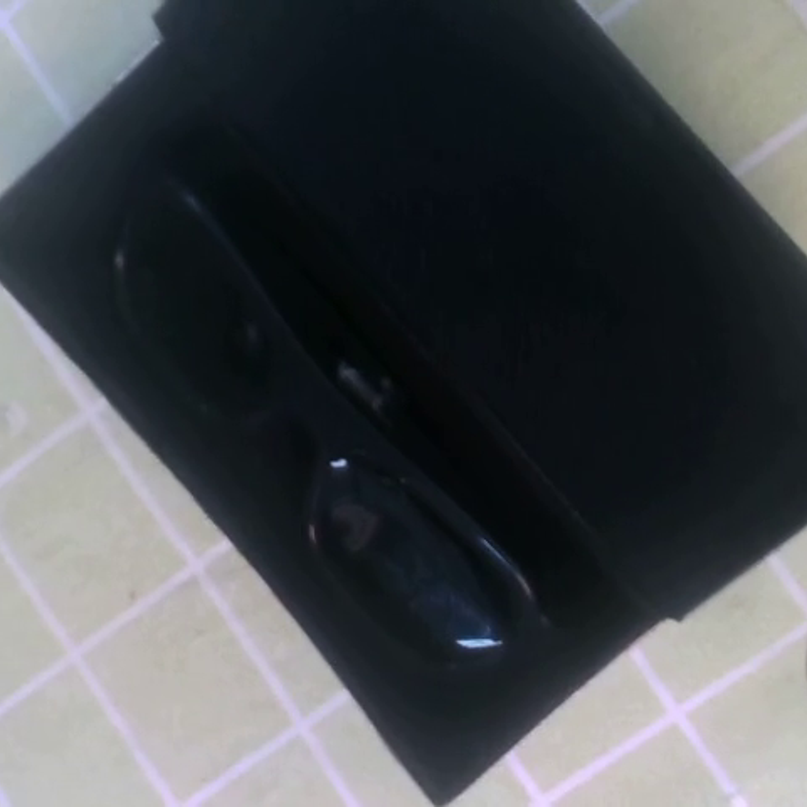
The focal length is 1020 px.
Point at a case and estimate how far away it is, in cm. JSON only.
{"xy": [532, 286], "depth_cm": 19.7}
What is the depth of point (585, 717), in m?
0.251
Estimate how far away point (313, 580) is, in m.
0.221
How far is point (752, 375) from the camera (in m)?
0.192
